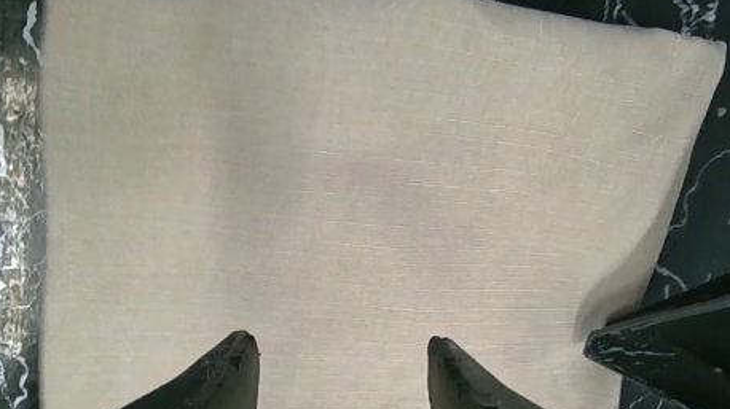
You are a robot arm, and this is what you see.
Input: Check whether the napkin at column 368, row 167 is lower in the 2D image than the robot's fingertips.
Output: No.
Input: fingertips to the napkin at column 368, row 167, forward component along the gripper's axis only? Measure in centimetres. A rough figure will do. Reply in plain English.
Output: The axial distance from the jaws to the napkin at column 368, row 167 is 11cm.
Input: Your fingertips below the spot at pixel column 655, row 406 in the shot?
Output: No.
